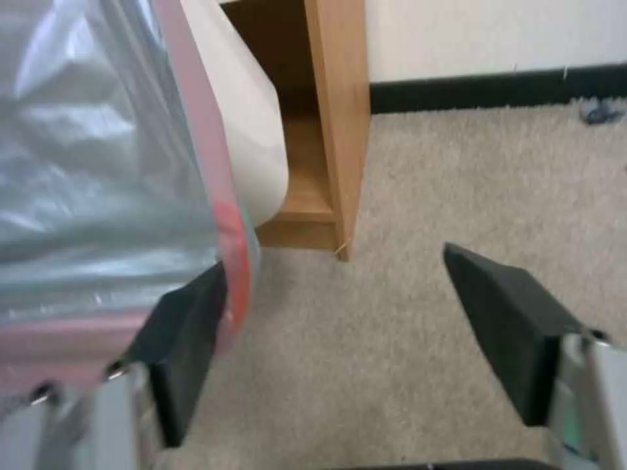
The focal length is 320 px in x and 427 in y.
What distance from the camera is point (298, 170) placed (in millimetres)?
524

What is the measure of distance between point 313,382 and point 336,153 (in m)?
0.217

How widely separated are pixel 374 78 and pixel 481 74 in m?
0.210

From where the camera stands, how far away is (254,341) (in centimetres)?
43.7

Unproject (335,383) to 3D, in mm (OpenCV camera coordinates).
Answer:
(24, 134, 381)

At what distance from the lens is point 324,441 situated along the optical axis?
0.342 meters

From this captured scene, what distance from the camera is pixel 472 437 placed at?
32.0 cm

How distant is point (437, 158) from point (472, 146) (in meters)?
0.071

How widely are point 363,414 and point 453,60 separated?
1.755 ft

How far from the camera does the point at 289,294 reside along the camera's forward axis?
0.471m

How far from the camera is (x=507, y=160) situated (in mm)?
552

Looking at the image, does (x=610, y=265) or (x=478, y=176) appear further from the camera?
(x=478, y=176)

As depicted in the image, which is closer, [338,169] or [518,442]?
[518,442]

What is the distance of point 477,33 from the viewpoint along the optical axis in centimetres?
58.2

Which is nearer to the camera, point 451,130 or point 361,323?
point 361,323

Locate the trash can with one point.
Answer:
(245, 143)

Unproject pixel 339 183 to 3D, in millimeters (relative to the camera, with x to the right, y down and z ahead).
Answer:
(32, -54, 430)

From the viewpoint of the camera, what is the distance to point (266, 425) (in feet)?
1.193

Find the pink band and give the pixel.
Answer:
[225,222]
